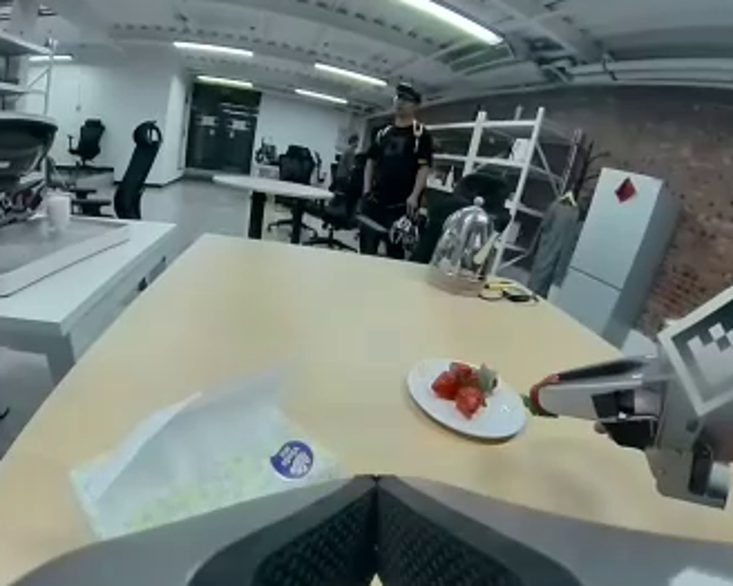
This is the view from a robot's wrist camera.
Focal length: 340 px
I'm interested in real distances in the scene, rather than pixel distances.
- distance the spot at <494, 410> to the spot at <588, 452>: 127 millimeters
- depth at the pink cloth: Not in view
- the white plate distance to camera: 356 millimeters
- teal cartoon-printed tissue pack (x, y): Teal cartoon-printed tissue pack not visible
